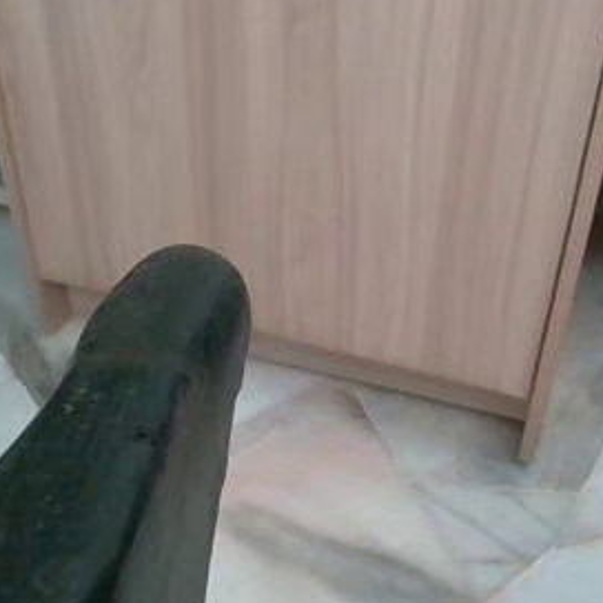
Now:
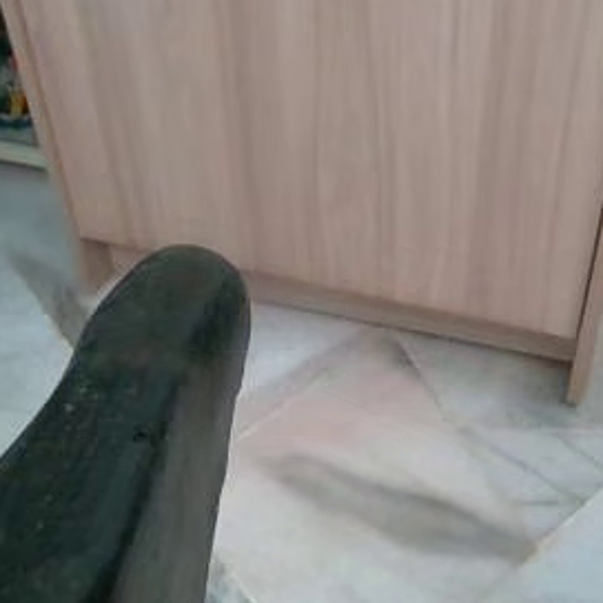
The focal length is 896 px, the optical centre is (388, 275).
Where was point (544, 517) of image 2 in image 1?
[492, 576]
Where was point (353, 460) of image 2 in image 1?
[304, 512]
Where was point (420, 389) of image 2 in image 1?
[373, 443]
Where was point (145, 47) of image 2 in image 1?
[116, 96]
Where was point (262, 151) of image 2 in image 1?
[227, 202]
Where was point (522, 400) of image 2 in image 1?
[473, 457]
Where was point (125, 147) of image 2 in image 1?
[90, 192]
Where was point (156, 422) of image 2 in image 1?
on the gripper
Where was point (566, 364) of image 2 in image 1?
[519, 422]
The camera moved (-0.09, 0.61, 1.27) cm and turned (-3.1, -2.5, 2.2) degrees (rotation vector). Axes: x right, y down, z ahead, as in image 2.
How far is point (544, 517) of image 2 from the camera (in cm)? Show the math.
Match in image 1: (492, 576)
Lens distortion: small
With the camera's turn undone = (492, 576) rotated by (3.1, 2.5, -2.2) degrees = (540, 520)
Disparity in x = 540 - 544 = -4 px, too small to triangulate
Depth by eye ≈ 81.7 cm
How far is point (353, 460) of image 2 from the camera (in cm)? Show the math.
Match in image 1: (304, 512)
Lens distortion: small
With the camera's turn undone = (304, 512) rotated by (3.1, 2.5, -2.2) degrees = (352, 462)
Disparity in y = 462 - 460 = 2 px, too small to triangulate
Depth by eye ≈ 86.1 cm
